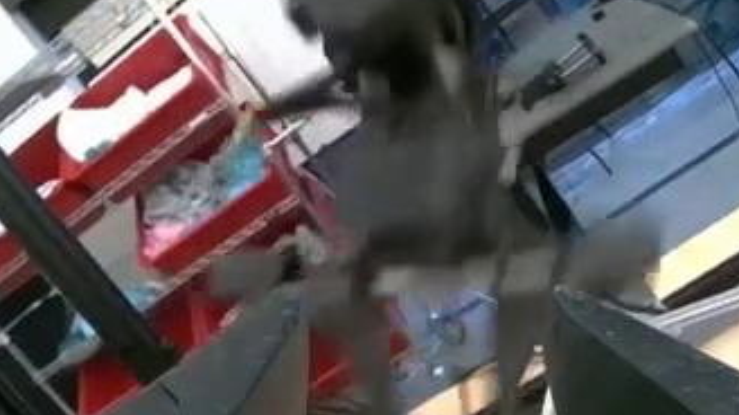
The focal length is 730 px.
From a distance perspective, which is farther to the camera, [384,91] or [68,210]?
[68,210]

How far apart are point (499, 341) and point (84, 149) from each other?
92.29 inches

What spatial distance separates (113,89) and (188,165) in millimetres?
403

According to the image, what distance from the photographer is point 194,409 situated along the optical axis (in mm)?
68

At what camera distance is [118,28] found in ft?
8.823

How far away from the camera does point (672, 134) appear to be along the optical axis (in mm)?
3349

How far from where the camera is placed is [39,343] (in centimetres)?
266.5

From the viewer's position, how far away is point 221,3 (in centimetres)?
309.0

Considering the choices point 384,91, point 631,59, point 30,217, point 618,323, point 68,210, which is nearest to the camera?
point 618,323

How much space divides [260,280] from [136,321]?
1.512 feet

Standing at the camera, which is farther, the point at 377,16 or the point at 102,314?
the point at 102,314

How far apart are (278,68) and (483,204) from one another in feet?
9.745

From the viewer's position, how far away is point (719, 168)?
282.2cm

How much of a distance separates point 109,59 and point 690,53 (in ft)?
7.309

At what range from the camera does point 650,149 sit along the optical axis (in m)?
3.349

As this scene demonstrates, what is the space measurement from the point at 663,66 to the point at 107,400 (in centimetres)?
222.5

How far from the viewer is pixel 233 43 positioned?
3131mm

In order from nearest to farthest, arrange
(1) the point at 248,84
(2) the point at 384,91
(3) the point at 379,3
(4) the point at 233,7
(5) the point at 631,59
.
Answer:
(3) the point at 379,3 → (2) the point at 384,91 → (5) the point at 631,59 → (1) the point at 248,84 → (4) the point at 233,7

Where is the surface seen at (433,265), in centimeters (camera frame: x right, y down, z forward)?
(2.6, 2.3, 30.1)

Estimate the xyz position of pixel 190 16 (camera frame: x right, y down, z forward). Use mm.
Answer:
(-660, -703, 2669)

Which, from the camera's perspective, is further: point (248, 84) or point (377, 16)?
point (248, 84)

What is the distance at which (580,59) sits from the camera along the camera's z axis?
1.239 m

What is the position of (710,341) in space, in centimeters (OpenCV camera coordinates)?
(32.1, 12.6, 68.6)
